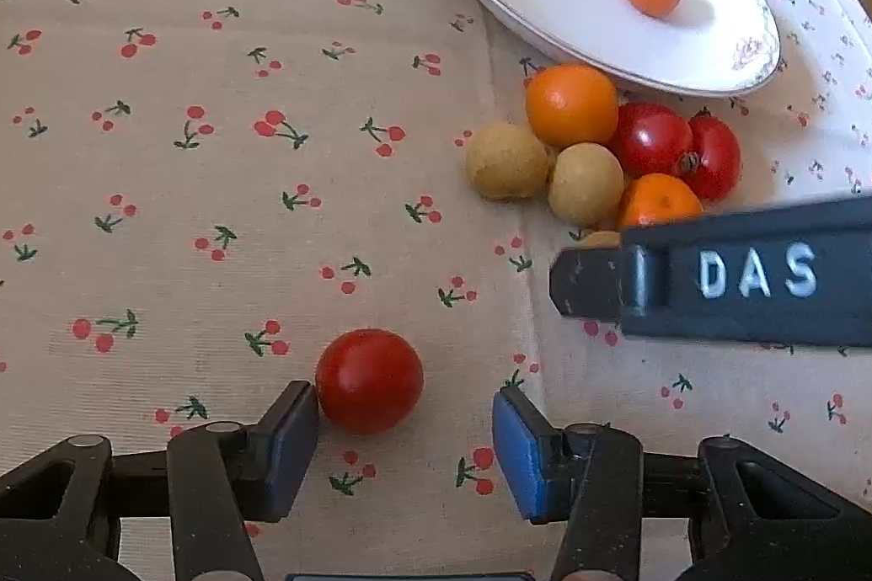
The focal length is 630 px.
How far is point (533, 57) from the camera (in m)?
0.258
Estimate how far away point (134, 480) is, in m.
0.087
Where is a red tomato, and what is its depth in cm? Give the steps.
Location: (369, 381)
Opposite edges: (355, 329), (385, 431)
Size in pixels = √((385 - 355)² + (431 - 329)²) = 106 px
True size ≈ 2.8 cm
Depth = focal length × true size / size in pixels = 630 × 2.8 / 106 = 16.6 cm
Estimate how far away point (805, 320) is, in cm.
7.4
